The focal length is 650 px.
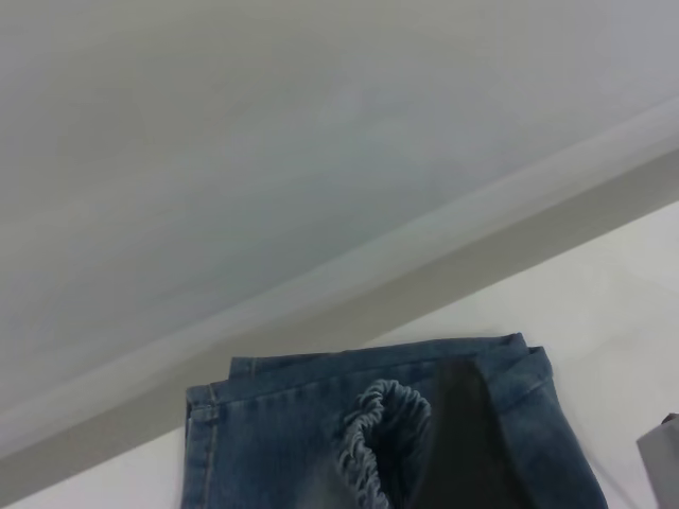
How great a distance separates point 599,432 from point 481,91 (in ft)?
0.869

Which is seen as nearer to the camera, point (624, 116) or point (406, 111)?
point (406, 111)

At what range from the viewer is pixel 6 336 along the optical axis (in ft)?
1.284

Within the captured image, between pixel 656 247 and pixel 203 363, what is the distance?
383 mm

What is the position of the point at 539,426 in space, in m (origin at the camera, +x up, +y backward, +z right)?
(-0.120, -0.475, 0.140)

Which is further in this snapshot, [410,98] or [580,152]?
[580,152]

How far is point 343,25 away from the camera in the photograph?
298 mm

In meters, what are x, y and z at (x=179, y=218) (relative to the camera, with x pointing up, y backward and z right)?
(0.024, -0.366, -0.094)

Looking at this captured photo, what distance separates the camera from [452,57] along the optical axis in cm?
35.8

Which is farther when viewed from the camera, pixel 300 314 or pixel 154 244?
pixel 300 314

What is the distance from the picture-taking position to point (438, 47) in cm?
34.4

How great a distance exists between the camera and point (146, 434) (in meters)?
0.482

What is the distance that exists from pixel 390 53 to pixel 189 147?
0.366ft

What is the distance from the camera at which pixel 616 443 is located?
0.478 meters

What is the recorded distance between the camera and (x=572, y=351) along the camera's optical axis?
0.507m

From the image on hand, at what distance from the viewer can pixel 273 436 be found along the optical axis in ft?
1.533

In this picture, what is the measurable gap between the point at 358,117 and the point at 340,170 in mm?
46

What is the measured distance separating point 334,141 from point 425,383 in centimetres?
20.0

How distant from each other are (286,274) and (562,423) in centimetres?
23.1

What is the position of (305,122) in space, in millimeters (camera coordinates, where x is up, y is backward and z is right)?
(74, -344, -22)

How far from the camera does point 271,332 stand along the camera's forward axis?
51.9cm
